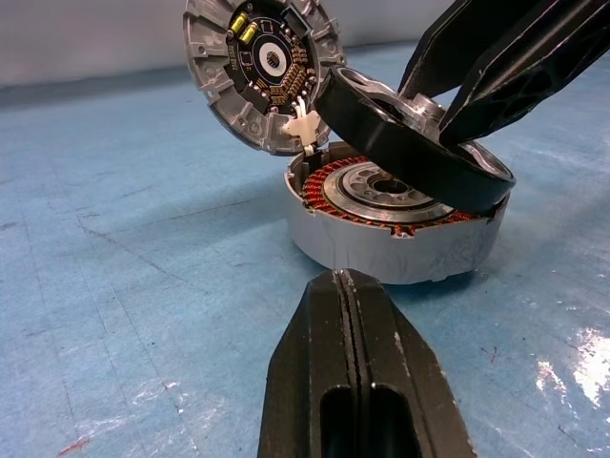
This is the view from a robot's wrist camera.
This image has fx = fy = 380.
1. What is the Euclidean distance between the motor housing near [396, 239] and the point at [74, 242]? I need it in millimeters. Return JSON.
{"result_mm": 154}
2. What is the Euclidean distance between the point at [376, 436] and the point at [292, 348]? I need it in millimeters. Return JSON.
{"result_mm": 21}
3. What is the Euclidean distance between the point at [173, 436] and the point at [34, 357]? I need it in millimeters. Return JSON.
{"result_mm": 60}
